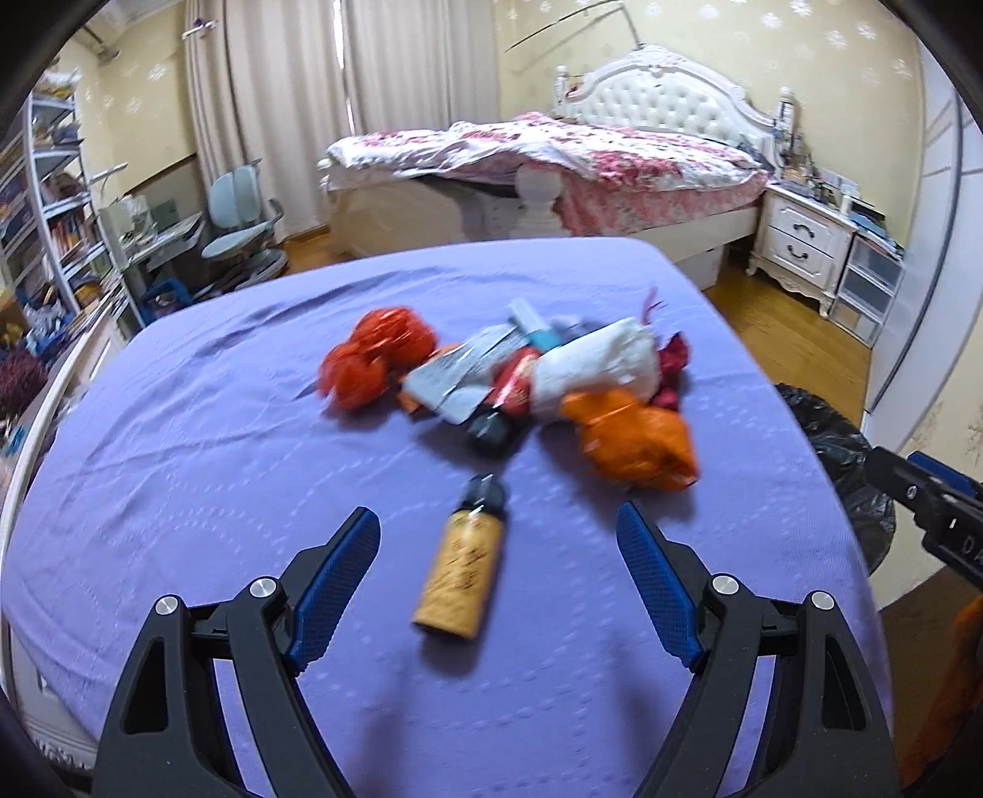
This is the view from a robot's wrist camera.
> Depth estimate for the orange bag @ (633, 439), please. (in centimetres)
That's 14.7 cm.
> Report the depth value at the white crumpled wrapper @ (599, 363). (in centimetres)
Looks like 15.5 cm.
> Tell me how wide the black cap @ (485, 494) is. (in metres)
Approximately 0.017 m.
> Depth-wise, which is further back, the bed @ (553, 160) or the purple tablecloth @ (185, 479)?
Looks like the bed.
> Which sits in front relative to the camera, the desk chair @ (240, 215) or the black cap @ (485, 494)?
I'd say the black cap.
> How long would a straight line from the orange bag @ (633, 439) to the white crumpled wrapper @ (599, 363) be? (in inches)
It comes to 1.4 in.
